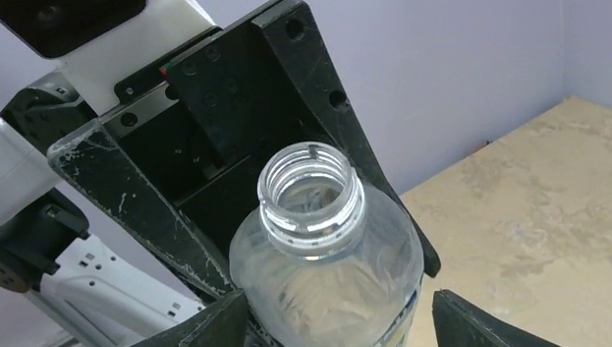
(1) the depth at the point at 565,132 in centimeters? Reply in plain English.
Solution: Looks like 77.2 cm.
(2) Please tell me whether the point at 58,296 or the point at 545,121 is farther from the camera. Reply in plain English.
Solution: The point at 545,121, it's more distant.
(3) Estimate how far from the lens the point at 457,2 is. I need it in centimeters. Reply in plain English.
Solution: Roughly 72.9 cm.
